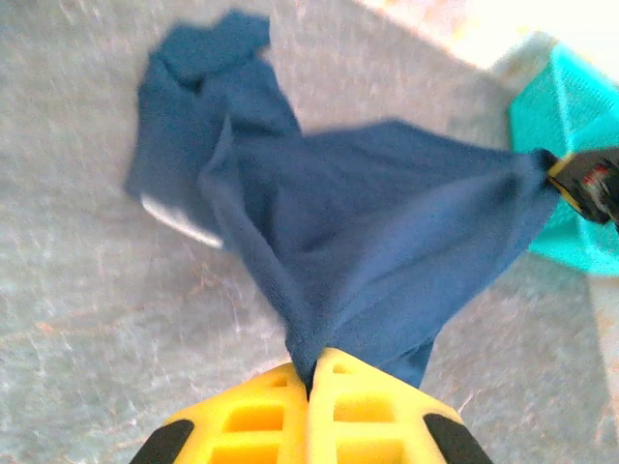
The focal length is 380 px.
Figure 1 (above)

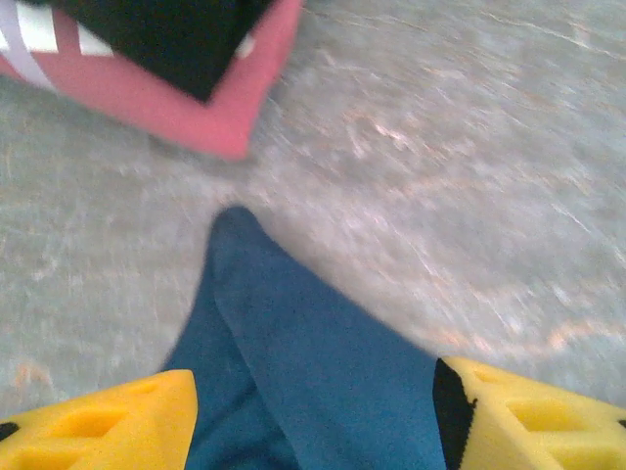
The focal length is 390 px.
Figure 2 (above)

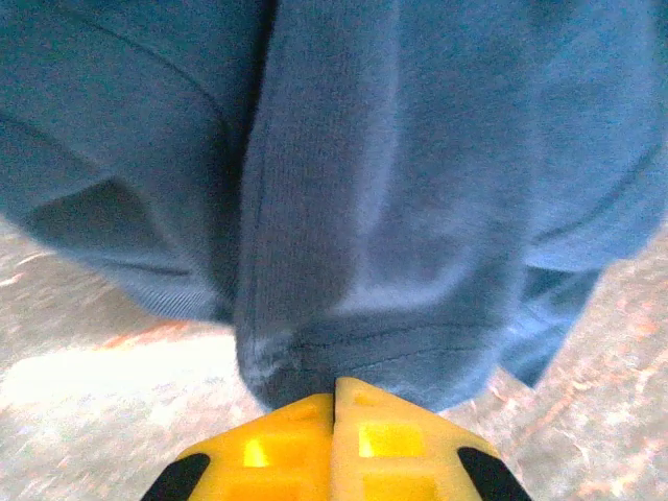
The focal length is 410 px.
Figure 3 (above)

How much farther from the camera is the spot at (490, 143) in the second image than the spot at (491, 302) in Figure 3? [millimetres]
138 mm
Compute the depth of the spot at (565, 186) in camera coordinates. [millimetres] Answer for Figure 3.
about 91 mm
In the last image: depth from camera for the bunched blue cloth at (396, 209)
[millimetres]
about 85 mm
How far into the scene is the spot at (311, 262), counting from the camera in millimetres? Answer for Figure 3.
about 80 mm
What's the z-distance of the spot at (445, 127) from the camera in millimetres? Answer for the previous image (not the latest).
about 232 mm
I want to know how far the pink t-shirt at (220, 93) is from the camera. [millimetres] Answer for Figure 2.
about 148 mm
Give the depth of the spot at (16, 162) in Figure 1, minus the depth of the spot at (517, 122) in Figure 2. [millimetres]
65 mm
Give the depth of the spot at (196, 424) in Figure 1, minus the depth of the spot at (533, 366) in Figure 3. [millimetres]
-102 mm
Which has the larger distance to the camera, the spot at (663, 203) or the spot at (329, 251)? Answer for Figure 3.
the spot at (663, 203)
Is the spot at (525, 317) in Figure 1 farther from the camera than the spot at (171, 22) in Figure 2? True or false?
true
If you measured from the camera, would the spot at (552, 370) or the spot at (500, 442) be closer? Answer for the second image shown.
the spot at (500, 442)
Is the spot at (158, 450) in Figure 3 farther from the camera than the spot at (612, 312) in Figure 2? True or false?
false
